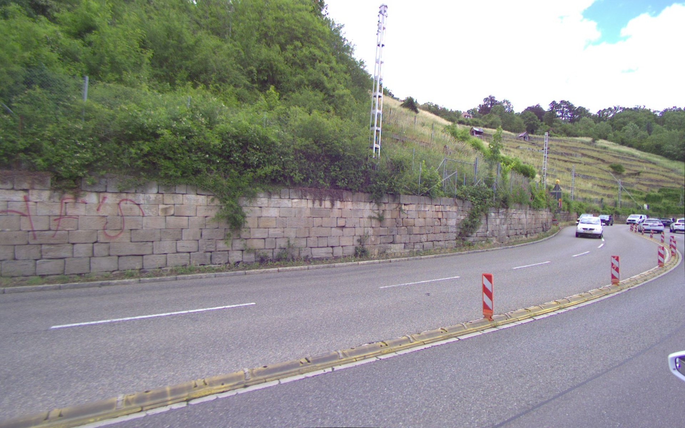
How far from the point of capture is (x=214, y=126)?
31.1ft

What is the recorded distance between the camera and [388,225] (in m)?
13.1

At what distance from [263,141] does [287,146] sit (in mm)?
795

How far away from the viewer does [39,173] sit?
7.65 metres

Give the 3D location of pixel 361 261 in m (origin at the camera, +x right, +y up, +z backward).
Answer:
(0.55, -1.43, -11.56)

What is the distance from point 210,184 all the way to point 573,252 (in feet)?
49.3

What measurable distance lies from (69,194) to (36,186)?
0.59m

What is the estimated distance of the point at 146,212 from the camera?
869cm

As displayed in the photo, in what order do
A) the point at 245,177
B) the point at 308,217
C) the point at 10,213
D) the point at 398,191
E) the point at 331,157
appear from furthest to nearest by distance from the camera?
1. the point at 398,191
2. the point at 331,157
3. the point at 308,217
4. the point at 245,177
5. the point at 10,213

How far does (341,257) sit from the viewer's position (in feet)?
37.7

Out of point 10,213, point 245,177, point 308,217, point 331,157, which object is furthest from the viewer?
point 331,157

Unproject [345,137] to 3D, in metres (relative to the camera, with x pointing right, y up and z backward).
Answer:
(0.00, 2.53, -11.74)

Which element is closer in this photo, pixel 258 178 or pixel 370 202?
pixel 258 178

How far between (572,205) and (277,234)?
55.3 meters

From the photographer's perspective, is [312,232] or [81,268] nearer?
[81,268]

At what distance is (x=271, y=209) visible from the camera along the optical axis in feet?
34.2

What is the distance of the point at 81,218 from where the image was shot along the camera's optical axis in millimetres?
8037

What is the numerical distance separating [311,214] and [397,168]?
398 centimetres

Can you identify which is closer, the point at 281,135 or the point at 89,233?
the point at 89,233

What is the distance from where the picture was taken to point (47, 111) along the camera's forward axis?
822 centimetres

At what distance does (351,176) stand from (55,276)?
831cm

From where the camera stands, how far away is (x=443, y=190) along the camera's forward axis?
53.2ft

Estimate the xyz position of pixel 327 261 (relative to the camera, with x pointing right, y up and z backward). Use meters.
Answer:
(-0.54, -1.35, -10.95)
